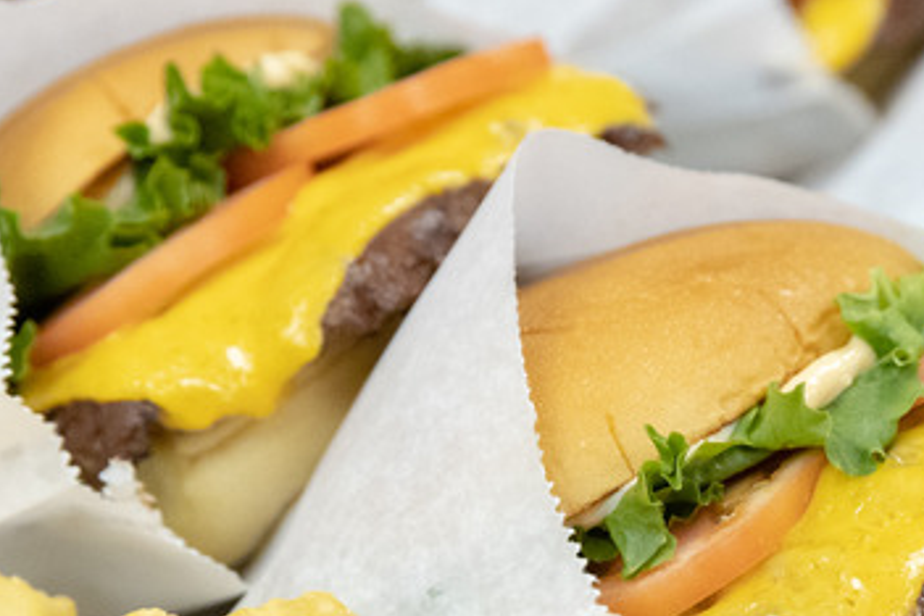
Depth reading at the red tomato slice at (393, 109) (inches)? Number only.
16.0

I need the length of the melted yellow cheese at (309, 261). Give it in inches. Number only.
4.1

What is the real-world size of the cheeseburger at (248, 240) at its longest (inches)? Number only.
4.0

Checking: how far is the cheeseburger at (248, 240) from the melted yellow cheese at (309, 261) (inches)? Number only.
0.6

